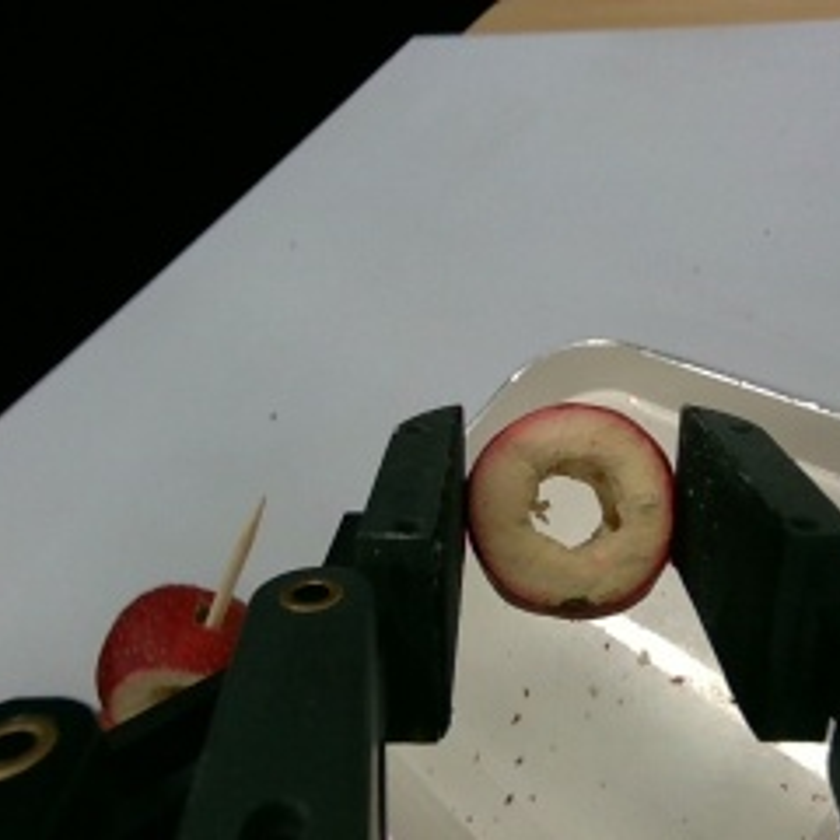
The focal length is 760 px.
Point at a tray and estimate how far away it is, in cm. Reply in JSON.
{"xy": [596, 747], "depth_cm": 18.6}
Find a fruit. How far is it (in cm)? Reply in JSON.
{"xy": [575, 442], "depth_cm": 8.4}
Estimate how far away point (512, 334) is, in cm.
30.2
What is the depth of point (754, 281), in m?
0.26
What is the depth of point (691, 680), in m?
0.19
